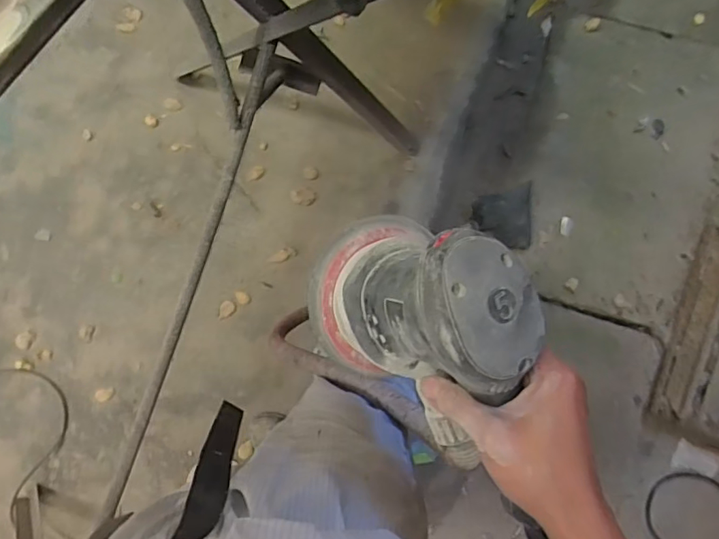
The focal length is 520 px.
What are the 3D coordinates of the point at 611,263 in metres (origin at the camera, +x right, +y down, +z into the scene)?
(0.679, -0.017, 1.391)

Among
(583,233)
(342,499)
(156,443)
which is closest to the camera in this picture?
(342,499)

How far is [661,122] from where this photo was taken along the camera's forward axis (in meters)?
1.464

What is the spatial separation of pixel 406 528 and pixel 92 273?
1.091 metres

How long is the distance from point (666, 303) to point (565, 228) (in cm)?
33.0

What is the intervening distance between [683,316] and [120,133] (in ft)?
5.068

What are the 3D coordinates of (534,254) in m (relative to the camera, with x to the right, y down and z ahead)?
(0.479, -0.040, 1.415)

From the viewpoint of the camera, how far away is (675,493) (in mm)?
1338

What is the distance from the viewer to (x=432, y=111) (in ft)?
4.632

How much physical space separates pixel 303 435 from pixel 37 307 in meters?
1.002

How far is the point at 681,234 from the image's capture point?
1383 mm

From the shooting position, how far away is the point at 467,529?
1.328 metres

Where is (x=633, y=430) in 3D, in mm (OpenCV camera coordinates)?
(719, 422, 1352)

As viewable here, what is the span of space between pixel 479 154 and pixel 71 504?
1355 mm

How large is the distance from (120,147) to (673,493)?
5.499 feet

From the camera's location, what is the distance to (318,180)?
1.323 metres

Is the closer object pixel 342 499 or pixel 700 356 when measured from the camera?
pixel 342 499

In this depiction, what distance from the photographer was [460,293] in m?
0.304

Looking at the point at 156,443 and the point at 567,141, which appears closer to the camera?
the point at 156,443

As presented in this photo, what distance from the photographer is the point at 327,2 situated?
718mm

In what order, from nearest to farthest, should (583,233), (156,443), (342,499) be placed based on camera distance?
(342,499) → (156,443) → (583,233)

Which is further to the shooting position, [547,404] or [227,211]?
[227,211]

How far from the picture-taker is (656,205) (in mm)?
1386
